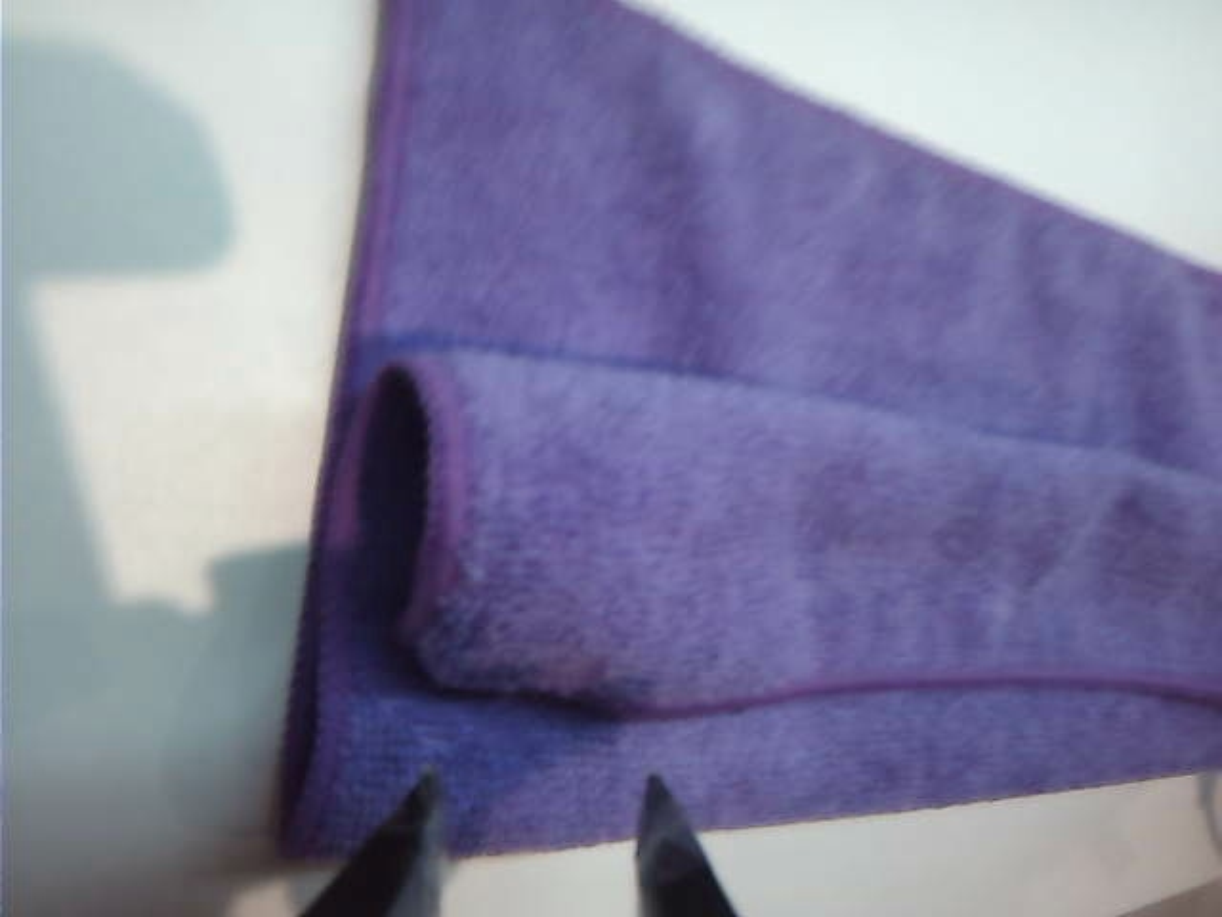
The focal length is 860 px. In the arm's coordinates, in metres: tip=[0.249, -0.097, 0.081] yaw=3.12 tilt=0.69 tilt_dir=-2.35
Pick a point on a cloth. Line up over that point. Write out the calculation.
Cloth: pixel (774, 459)
Going straight down, the gripper lands at: (412, 688)
Offset right in the image ≈ 0.058 m
Offset up in the image ≈ 0.037 m
Image right, in the arm's axes = (cos(yaw), sin(yaw)) = (cos(3.12), sin(3.12)) = (-1.000, 0.022)
Image up, in the arm's axes = (-sin(yaw), cos(yaw)) = (-0.022, -1.000)
Move = offset right × image right + offset up × image up = 0.058 × (-1.000, 0.022) + 0.037 × (-0.022, -1.000) = (-0.059, -0.036) m
Goal = tip + move = (0.249, -0.097) + (-0.059, -0.036) = (0.190, -0.133) m
Length of the move = √((-0.059)² + (-0.036)²) = 0.069 m
Lined up already (within 0.02 m)? 0.069 ≥ 0.02, so no
